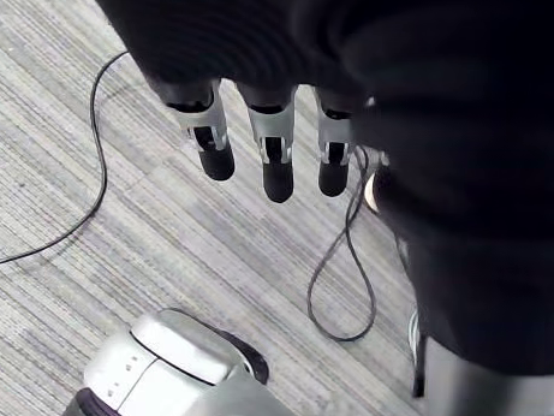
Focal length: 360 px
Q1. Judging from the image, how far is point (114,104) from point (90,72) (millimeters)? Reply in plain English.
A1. The distance of point (114,104) from point (90,72) is about 60 mm.

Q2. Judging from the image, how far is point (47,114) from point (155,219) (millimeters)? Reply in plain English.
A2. The distance of point (47,114) from point (155,219) is about 221 mm.

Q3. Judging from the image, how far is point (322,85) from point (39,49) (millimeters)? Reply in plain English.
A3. The distance of point (322,85) from point (39,49) is about 719 mm.

